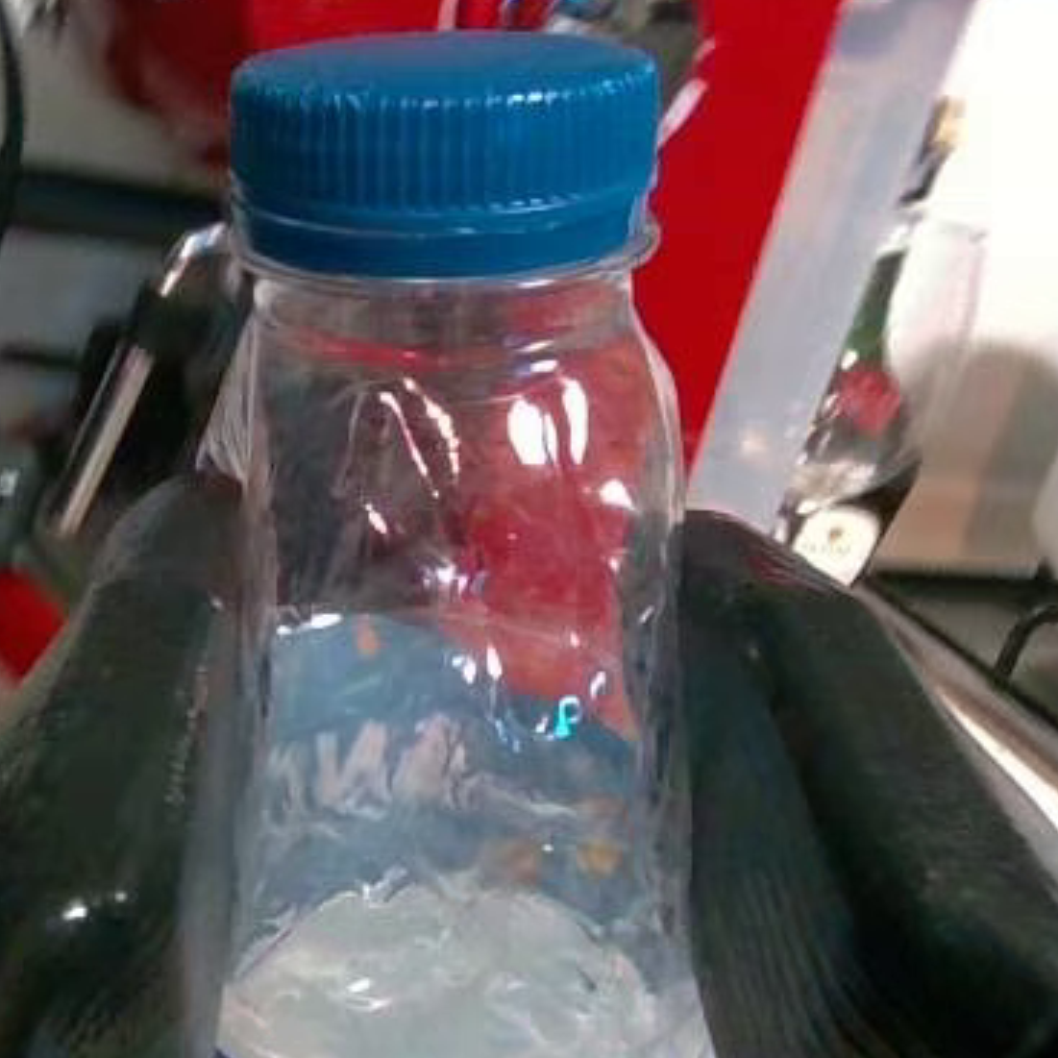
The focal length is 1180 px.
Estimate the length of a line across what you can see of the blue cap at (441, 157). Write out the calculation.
Actual size ≈ 2.9 cm
Edges: (232, 157), (655, 157)
Apparent size = 655 - 232 = 423 px
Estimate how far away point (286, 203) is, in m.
0.077
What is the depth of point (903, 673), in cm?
6.9
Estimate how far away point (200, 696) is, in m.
0.070
